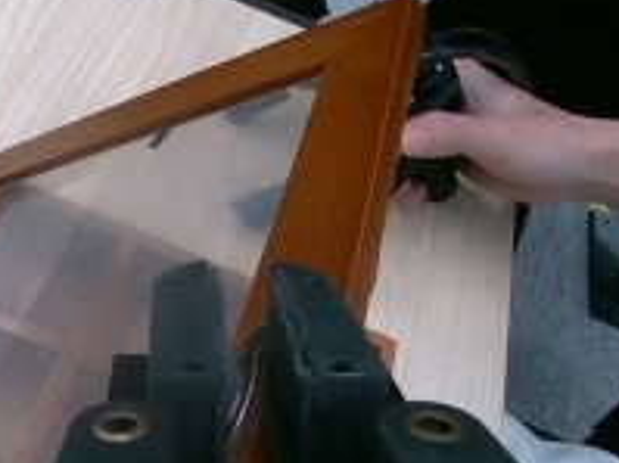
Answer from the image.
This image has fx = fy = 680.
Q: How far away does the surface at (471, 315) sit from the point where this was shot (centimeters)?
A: 42.3 cm
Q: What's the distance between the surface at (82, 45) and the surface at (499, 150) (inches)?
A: 10.4 in
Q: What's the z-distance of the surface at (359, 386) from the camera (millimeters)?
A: 78 mm
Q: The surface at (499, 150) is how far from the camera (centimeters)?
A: 37.6 cm
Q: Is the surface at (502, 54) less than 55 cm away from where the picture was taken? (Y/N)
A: Y
